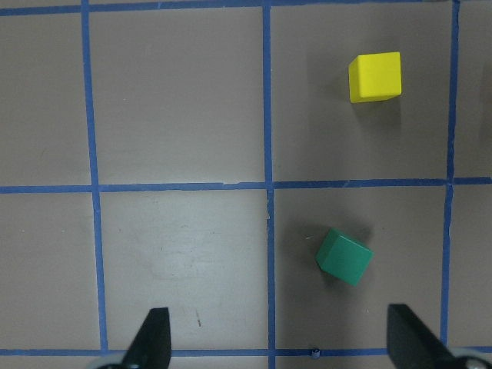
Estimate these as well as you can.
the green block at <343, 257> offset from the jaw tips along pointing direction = 26.9 cm
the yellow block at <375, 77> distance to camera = 41.6 cm
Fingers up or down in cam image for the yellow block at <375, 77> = up
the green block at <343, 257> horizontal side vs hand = right
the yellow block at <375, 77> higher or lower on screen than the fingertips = higher
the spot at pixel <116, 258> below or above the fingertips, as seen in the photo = above
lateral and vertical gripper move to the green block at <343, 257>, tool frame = right by 10.1 cm, down by 6.0 cm
